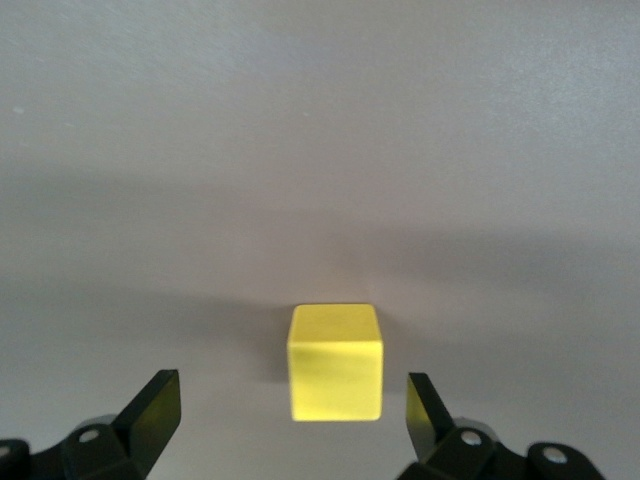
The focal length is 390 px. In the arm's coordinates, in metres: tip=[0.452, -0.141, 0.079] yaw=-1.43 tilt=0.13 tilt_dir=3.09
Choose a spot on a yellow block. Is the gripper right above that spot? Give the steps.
Yellow block: at (334, 345)
Spot straight below the gripper: (307, 301)
Gap right in the image ≈ 0.017 m
Gap up in the image ≈ -0.008 m
Image right, in the arm's axes = (cos(yaw), sin(yaw)) = (cos(-1.43), sin(-1.43)) = (0.140, -0.990)
Image up, in the arm's axes = (-sin(yaw), cos(yaw)) = (0.990, 0.140)
Move = gap right * image right + gap up * image up = 0.017 * (0.140, -0.990) + (-0.008) * (0.990, 0.140) = (-0.006, -0.018) m
New position = tip + move = (0.452, -0.141) + (-0.006, -0.018) = (0.446, -0.159) m
Distance to move = sqrt((-0.006)^2 + (-0.018)^2) = 0.019 m
Lined up (within 0.02 m)? 0.019 < 0.02, so yes
